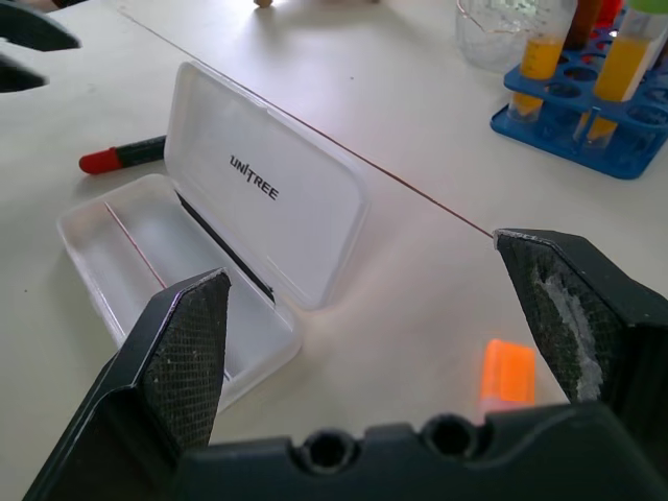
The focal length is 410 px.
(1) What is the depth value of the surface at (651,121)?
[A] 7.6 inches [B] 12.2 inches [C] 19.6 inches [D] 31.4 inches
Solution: B
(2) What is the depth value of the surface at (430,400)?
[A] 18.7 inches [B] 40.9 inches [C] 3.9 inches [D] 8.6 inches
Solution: D
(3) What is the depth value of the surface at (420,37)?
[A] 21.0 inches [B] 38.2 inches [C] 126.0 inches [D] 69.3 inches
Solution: A
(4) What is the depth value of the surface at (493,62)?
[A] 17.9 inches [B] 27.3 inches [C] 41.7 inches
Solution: A
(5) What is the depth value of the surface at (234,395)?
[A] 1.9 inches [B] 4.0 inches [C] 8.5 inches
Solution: C
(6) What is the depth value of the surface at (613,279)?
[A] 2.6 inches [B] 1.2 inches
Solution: A
